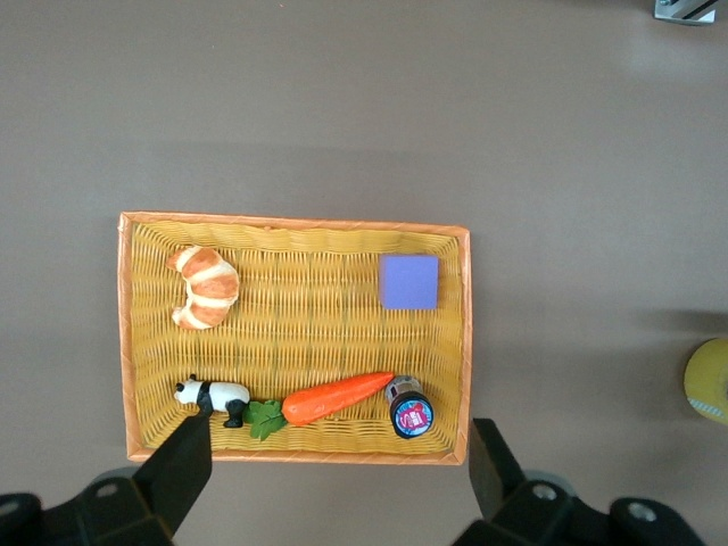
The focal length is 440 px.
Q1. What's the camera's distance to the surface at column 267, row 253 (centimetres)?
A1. 55.5cm

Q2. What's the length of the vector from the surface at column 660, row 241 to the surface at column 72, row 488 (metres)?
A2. 0.841m

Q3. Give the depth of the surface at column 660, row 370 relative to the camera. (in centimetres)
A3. 60.4cm

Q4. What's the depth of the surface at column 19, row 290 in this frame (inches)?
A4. 21.3in

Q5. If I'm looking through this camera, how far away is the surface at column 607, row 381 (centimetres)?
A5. 60.0cm

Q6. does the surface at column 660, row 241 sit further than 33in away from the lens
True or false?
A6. false

